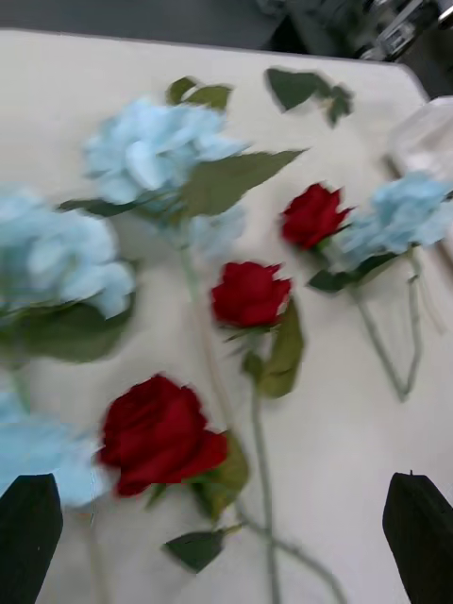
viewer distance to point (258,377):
36.0 cm
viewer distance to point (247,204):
46.5 cm
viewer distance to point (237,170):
29.7 cm
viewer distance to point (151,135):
26.9 cm
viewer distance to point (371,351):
49.8 cm
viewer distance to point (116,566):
26.1 cm
